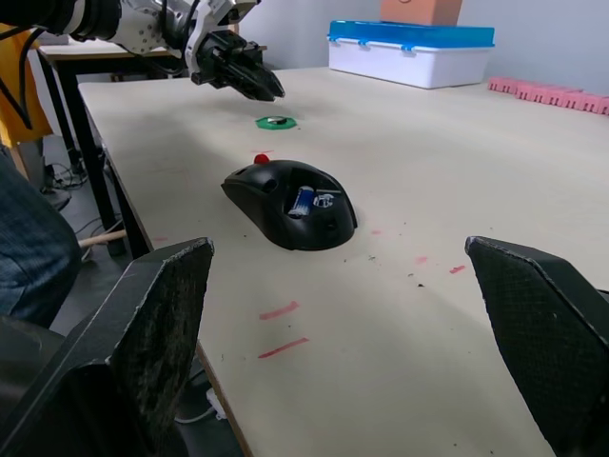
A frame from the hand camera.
please estimate depth for the spot at pixel column 297, row 405
Measure in cm.

12.3

Is the spot at pixel column 243, row 315 located more distant from the camera compared to the spot at pixel column 180, row 54? (yes/no)

no

Is the spot at pixel column 480, row 407 or the spot at pixel column 176, row 282 the nearer one?

spot at pixel column 176, row 282

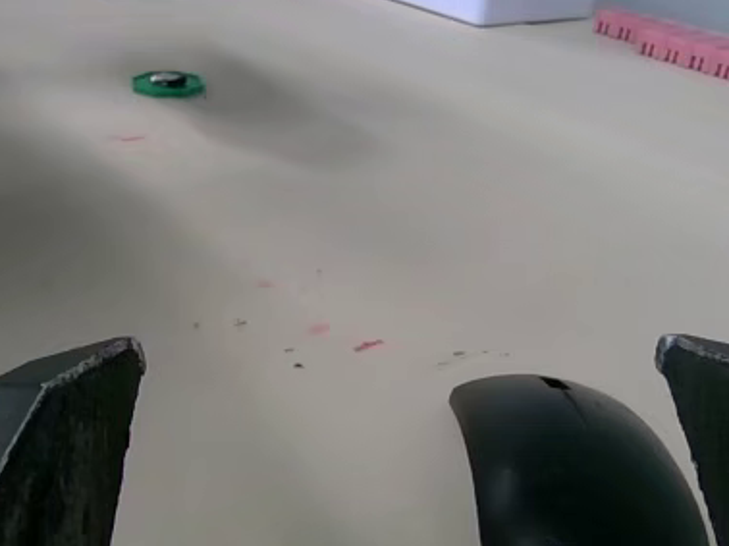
please estimate depth for the spot at pixel column 575, row 6
Measure in cm.

80.7

Is the spot at pixel column 463, row 319 located more distant from the camera compared to the spot at pixel column 280, row 132? (yes/no)

no

Is the spot at pixel column 267, row 122 or the spot at pixel column 130, row 157 the nearer one?

spot at pixel column 130, row 157

